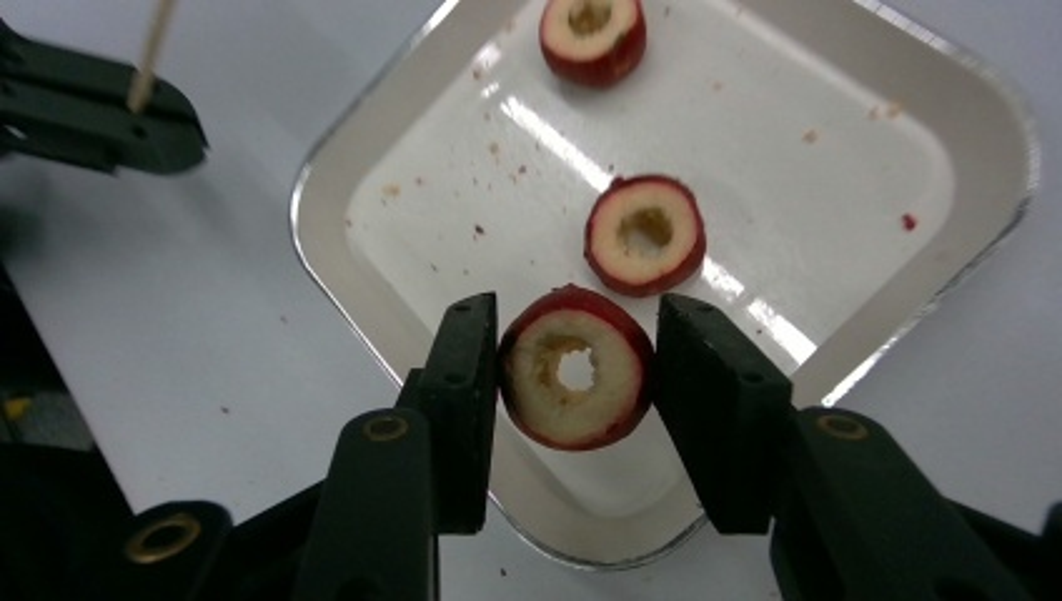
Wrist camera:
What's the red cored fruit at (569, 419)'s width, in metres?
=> It's about 0.027 metres across.
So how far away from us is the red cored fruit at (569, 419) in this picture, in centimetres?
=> It's roughly 9.2 centimetres from the lens.
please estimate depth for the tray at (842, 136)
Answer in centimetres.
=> 14.0 centimetres.
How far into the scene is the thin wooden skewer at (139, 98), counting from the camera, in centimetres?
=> The camera is 13.4 centimetres from the thin wooden skewer at (139, 98).
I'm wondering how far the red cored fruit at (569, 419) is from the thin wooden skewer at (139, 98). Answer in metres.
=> It comes to 0.132 metres.
